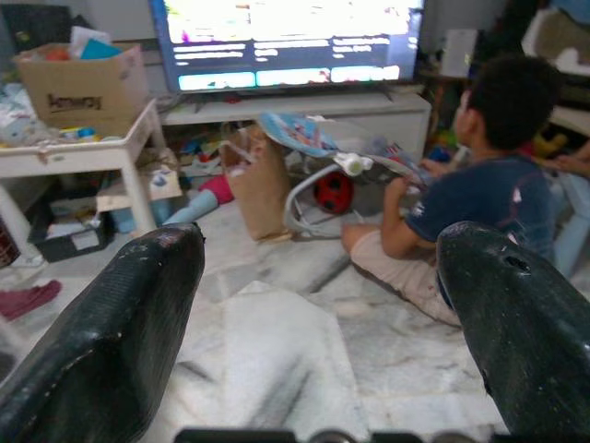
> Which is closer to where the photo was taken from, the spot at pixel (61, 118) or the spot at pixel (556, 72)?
The spot at pixel (556, 72)
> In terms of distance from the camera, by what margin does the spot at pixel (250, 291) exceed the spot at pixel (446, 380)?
Roughly 23.5 centimetres
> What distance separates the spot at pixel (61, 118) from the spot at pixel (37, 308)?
Roughly 59.7 centimetres
